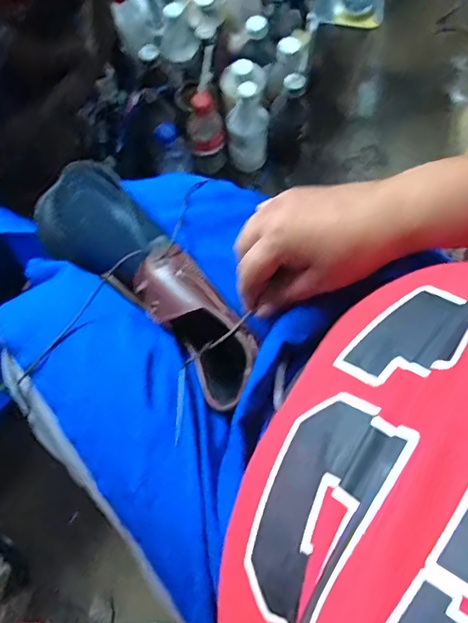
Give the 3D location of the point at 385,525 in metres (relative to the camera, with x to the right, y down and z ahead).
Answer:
(0.054, 0.076, 0.170)

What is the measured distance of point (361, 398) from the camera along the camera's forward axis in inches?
9.22

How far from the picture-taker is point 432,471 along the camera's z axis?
0.553ft

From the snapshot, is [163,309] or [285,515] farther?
[163,309]

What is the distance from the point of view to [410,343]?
24.4 cm

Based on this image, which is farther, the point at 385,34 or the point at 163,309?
the point at 385,34

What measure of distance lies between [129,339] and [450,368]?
0.819ft

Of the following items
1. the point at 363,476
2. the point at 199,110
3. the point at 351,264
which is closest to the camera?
the point at 363,476

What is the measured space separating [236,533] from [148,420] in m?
0.118

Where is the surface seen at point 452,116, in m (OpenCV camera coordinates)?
(0.441, -0.393, 0.965)

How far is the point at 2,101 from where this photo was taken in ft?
1.962

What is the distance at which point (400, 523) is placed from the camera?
16.6 centimetres

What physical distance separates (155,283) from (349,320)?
16.4 centimetres

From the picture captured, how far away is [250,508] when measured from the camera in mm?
256

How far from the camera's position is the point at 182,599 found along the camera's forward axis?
13.36 inches

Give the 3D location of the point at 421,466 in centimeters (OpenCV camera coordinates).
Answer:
(6.8, 5.6, 17.3)

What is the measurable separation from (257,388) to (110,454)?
11.8cm

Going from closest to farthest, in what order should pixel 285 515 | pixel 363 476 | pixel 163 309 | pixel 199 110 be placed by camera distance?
1. pixel 363 476
2. pixel 285 515
3. pixel 163 309
4. pixel 199 110

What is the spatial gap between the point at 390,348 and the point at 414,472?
3.36 inches

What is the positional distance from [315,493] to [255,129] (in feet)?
2.335

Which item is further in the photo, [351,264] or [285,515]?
[351,264]

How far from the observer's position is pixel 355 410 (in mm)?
232

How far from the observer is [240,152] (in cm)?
84.5
